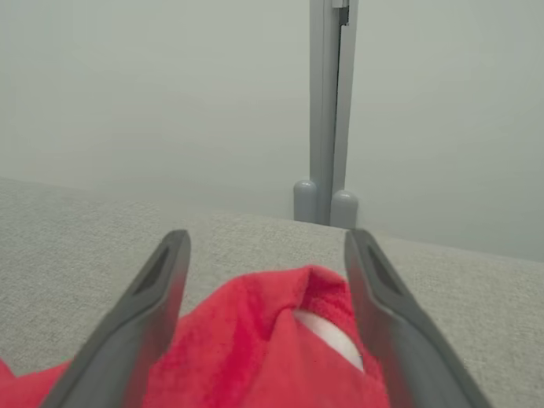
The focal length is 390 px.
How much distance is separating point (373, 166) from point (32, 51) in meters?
0.634

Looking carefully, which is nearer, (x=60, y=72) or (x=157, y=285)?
(x=157, y=285)

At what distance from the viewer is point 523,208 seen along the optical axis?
1.677ft

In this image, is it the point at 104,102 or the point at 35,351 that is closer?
the point at 35,351

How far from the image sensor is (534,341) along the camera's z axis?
19.8 centimetres

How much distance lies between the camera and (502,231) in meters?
0.537

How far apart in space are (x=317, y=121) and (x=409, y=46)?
15.9 centimetres

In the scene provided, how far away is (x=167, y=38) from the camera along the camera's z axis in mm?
583

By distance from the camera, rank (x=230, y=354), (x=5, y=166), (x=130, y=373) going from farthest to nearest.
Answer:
(x=5, y=166), (x=230, y=354), (x=130, y=373)

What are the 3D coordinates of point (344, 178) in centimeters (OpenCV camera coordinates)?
(10.9, -3.9, 58.9)

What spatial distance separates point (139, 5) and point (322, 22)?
0.918 ft

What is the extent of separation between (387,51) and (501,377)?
0.401 meters

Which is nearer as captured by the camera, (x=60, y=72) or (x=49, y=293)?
(x=49, y=293)

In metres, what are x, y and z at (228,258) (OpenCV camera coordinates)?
(-0.030, 0.037, 0.263)

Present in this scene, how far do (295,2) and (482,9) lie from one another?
21.7 centimetres

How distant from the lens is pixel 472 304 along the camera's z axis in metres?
0.224

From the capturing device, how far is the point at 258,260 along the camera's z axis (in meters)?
0.261

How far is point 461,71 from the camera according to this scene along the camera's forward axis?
17.99 inches

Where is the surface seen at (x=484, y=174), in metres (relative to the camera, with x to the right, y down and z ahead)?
(0.276, -0.039, 0.507)

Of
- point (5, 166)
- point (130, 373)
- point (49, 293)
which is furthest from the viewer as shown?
point (5, 166)

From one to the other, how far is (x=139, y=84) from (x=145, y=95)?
0.064ft

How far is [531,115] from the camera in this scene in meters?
0.453

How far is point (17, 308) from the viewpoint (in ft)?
0.724
